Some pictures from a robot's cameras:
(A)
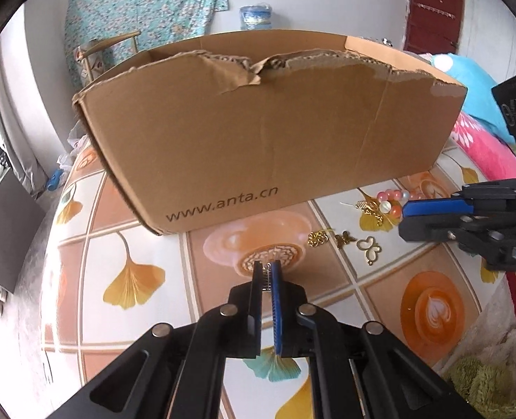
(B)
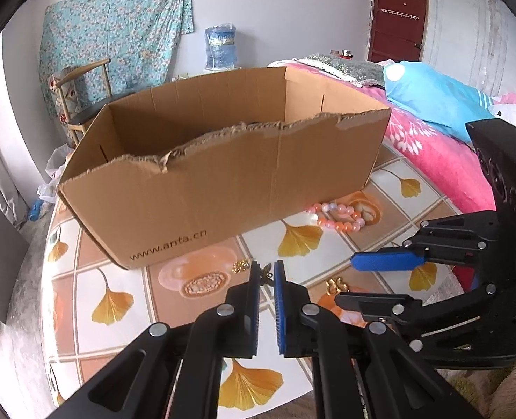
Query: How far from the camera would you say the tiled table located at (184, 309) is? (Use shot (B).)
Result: ~15.7 centimeters
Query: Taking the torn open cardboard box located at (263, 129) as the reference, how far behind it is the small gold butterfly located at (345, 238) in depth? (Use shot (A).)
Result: ~3.8 centimeters
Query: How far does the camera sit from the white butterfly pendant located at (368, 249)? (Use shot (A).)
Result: ~13.5 centimeters
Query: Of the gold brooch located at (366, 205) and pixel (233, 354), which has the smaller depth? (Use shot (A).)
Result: pixel (233, 354)
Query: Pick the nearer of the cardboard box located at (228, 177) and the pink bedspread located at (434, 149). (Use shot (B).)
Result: the cardboard box
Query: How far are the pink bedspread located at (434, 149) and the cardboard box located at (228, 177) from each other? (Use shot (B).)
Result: ~40.6 centimeters
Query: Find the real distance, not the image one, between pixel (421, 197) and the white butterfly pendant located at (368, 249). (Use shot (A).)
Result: ~8.7 centimeters
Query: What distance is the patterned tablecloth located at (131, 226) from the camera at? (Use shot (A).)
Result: ~15.6 centimeters
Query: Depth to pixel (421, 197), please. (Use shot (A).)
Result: ~15.9 centimeters
